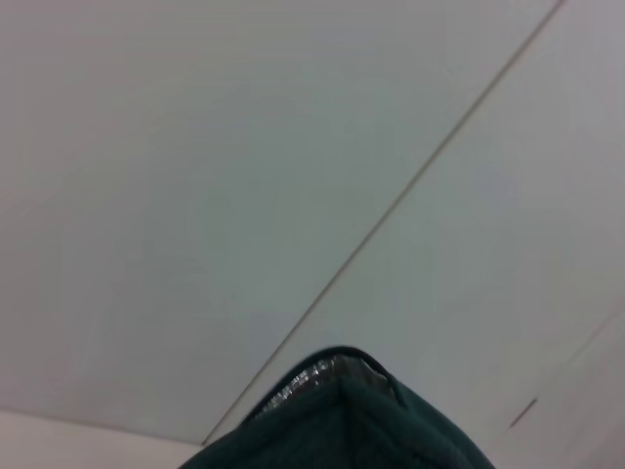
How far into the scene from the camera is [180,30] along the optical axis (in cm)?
27.7

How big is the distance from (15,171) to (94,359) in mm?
131

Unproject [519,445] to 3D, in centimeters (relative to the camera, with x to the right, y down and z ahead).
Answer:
(25.9, 25.3, 73.2)

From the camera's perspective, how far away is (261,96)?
0.31m

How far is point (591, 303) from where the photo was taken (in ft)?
2.03

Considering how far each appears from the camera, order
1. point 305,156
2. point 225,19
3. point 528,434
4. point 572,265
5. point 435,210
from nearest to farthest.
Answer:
point 225,19 < point 305,156 < point 435,210 < point 572,265 < point 528,434

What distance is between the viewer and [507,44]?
14.67 inches

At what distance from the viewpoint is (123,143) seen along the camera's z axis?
0.965 ft

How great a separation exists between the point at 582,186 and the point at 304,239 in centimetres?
25.8

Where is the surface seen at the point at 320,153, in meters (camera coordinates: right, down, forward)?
(0.009, -0.050, 0.352)

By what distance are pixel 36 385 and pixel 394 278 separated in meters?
0.25

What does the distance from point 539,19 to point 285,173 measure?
18.7 cm

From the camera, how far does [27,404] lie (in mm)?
355

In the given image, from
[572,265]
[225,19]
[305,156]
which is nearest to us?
[225,19]

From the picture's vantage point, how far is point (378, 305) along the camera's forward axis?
17.96 inches

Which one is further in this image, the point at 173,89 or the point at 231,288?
the point at 231,288

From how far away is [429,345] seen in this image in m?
0.52

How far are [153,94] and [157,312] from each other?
136 mm

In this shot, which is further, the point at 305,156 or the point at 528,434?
the point at 528,434

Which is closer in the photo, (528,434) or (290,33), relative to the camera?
(290,33)

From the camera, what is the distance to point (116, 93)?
28.0 cm

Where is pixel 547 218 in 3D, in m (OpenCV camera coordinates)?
(0.200, -0.016, 0.497)

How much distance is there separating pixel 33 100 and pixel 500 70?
10.81 inches
